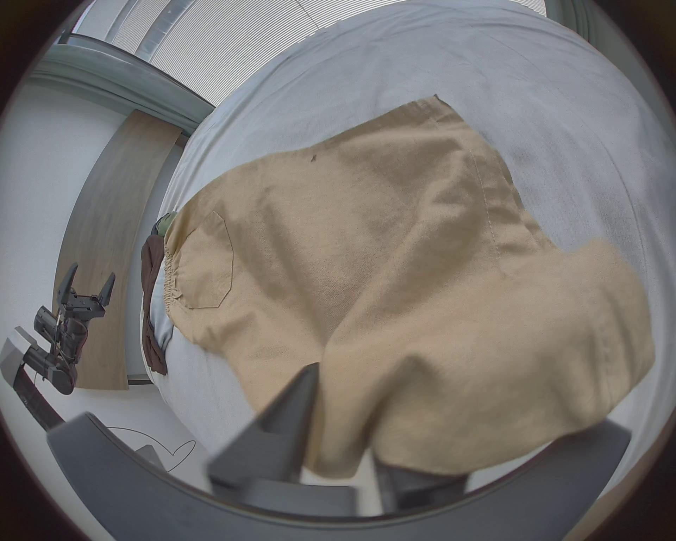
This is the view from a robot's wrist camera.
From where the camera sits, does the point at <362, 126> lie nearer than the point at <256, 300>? Yes.
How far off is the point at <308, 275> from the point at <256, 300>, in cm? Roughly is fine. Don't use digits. Nine centimetres.
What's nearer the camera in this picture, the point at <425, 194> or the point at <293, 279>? The point at <425, 194>.
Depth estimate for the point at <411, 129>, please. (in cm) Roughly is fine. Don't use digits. Thirteen centimetres.
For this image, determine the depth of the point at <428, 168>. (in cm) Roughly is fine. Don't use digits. Twelve centimetres.
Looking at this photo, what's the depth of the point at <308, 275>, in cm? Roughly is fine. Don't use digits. Fourteen centimetres.
